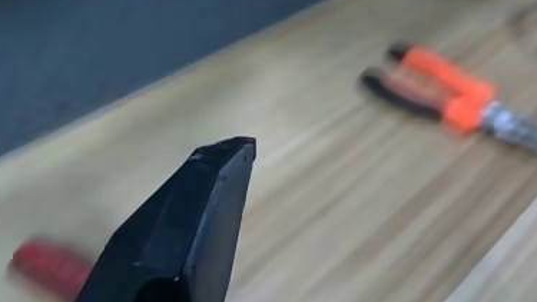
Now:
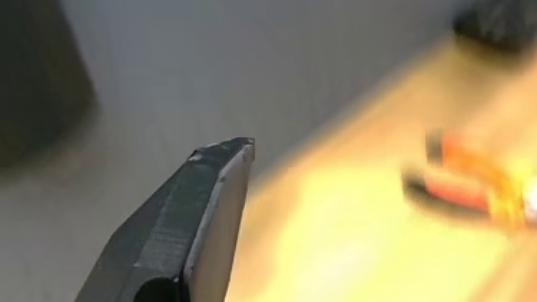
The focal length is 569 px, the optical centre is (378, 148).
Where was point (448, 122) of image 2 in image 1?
[412, 31]
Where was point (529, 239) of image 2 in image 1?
[477, 145]
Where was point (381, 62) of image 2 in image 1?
out of view
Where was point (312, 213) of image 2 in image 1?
[263, 97]
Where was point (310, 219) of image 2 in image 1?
[259, 102]
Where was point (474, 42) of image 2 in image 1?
out of view
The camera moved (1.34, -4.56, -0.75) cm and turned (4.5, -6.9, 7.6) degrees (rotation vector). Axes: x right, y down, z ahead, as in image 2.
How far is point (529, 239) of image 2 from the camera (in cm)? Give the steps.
Same point in image 1: (477, 145)
Lens distortion: small
Without the rotation = (477, 145) rotated by (-4.5, 6.9, -7.6) degrees = (551, 172)
Parallax in y = 172 - 239 = -67 px
Pixels from centre = 172 - 148 = 24 px
Depth = (focal length · move down - pixels from centre · move ahead) / parallax = (569 · (-4.56) - 24 · (-0.75)) / (-67) = (-2594.64 - (-18)) / (-67) = -2576.64 / (-67) = 38.5 cm
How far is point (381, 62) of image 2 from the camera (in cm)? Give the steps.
Same point in image 1: out of view, so can't triangulate
Estimated depth ≈ 47.0 cm
